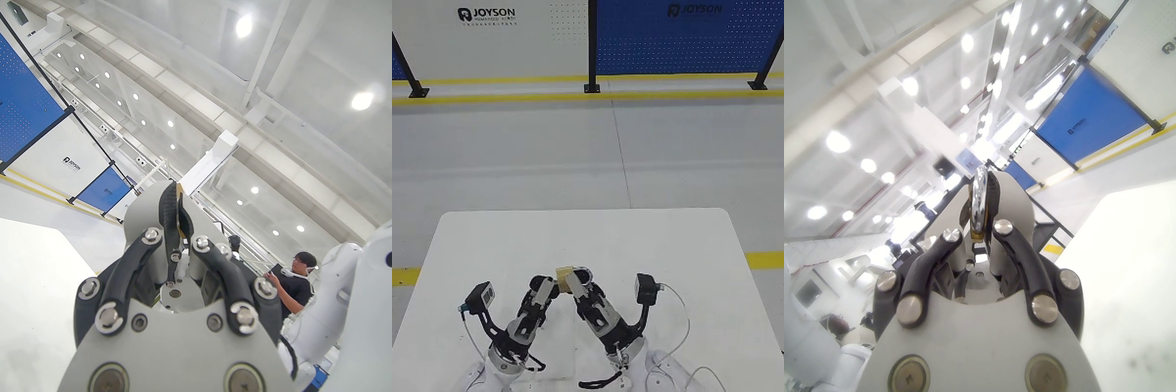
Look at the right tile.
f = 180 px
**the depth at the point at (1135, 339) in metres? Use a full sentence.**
In this image, the depth of the point at (1135, 339) is roughly 0.25 m.

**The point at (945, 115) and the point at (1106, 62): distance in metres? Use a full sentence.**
The Euclidean distance from the point at (945, 115) to the point at (1106, 62) measures 3.83 m.

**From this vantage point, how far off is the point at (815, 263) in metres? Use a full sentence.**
Seen from the camera, the point at (815, 263) lies at a depth of 4.05 m.

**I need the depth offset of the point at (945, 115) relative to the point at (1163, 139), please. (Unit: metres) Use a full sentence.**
The camera's distance to the point at (945, 115) is greater than its distance to the point at (1163, 139) by 3.14 m.

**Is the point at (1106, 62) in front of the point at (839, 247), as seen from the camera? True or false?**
True.

